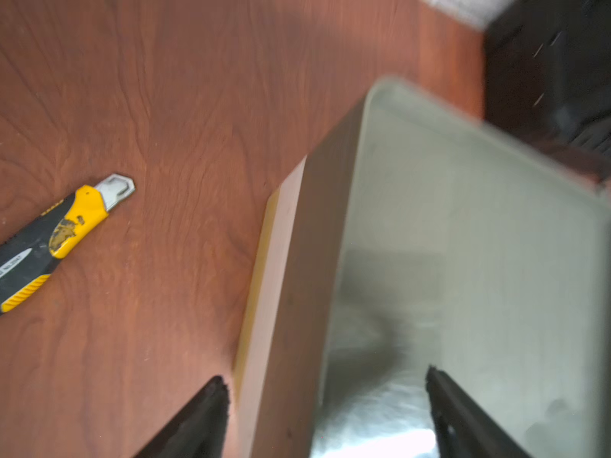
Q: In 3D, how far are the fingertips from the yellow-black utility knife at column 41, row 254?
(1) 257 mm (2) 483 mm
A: 1
